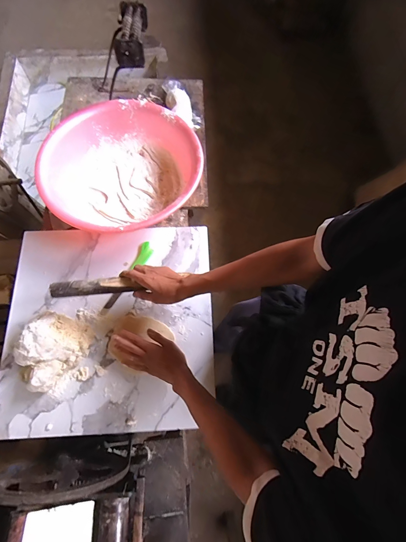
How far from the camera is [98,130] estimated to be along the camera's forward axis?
0.79 m

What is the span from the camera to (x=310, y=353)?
383 millimetres

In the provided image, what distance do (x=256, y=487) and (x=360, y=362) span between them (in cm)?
20.0

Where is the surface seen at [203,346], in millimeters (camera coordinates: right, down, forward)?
(2, 181, 643)

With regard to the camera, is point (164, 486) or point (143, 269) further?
point (164, 486)

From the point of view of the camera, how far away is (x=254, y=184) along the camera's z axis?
198.7 centimetres

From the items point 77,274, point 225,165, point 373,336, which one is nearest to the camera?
point 373,336

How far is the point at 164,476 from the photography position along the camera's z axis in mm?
746

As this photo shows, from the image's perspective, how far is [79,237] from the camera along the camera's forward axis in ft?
2.39

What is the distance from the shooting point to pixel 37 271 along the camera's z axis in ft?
2.30

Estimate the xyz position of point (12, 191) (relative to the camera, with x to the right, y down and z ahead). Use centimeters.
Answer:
(-75.9, -31.6, 107.5)

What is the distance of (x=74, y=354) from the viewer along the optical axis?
602 millimetres

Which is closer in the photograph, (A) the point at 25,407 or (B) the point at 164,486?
(A) the point at 25,407

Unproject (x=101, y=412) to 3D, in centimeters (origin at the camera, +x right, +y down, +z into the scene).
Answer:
(-22.5, 31.2, 59.6)

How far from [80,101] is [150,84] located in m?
0.25

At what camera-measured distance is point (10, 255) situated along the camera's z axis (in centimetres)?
99.9

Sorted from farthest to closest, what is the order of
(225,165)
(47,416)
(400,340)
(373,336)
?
(225,165) → (47,416) → (373,336) → (400,340)

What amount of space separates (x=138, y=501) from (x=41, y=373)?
1.069ft

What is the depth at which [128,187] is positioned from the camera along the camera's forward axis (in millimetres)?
789

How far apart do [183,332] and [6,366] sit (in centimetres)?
41.1

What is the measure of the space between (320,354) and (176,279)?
1.026ft

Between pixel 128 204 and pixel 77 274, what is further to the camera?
pixel 128 204

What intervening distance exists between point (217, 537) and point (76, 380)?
1.13m
